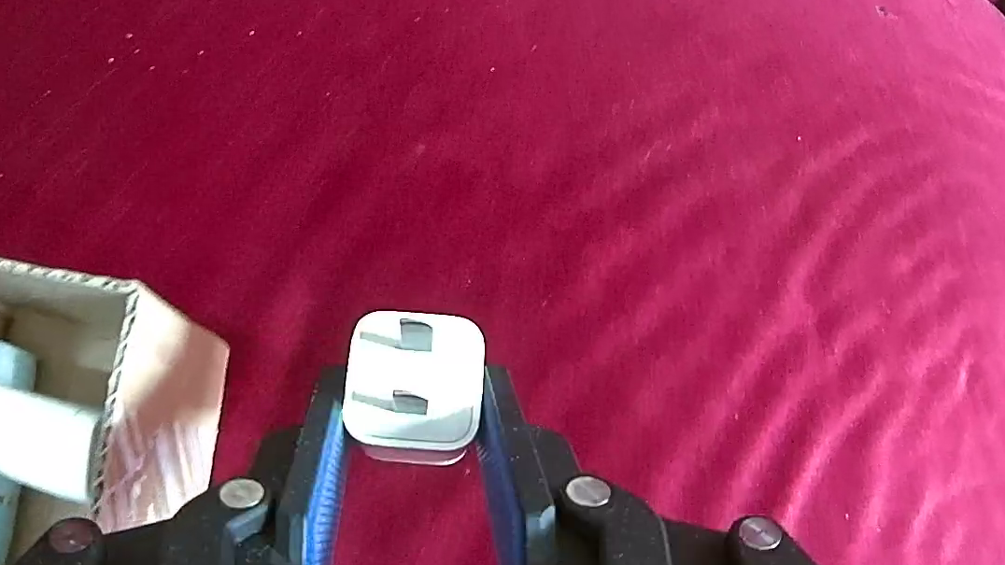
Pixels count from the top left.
**Question:** Find the true width of the white plug adapter located at x=417, y=377. Tell me briefly.
**Answer:** 0.027 metres, roughly.

**Question:** Which one is closer to the lens, the seat cushion located at x=613, y=148 or the white plug adapter located at x=417, y=377, in this image? Tell me briefly.
**Answer:** The white plug adapter, I think.

**Question:** What's the length of the vector from the box located at x=127, y=335 to the white plug adapter located at x=417, y=377? Tell me briefly.
**Answer:** Roughly 0.065 metres.

